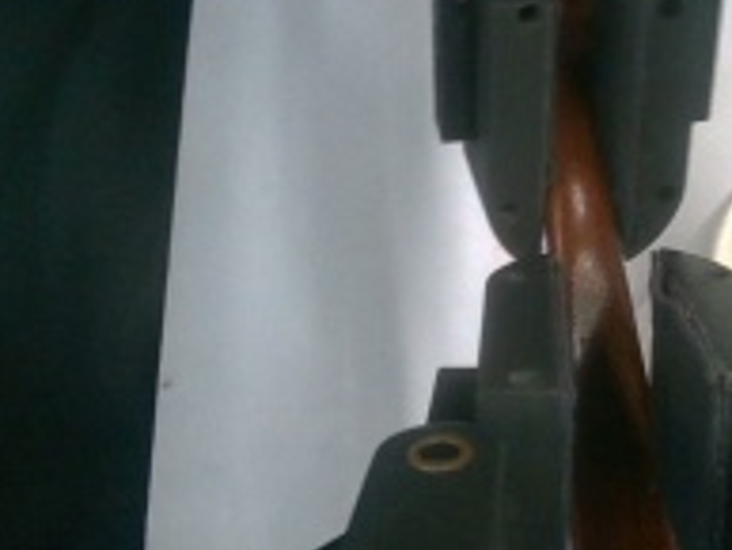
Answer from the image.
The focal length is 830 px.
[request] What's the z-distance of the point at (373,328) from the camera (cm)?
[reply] 20.9 cm
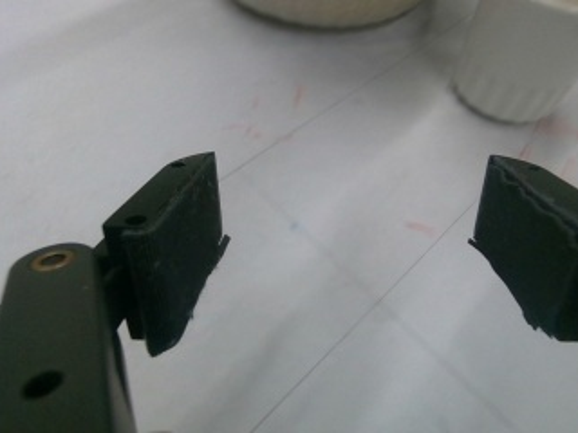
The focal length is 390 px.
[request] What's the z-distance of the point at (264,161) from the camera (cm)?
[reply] 19.9 cm
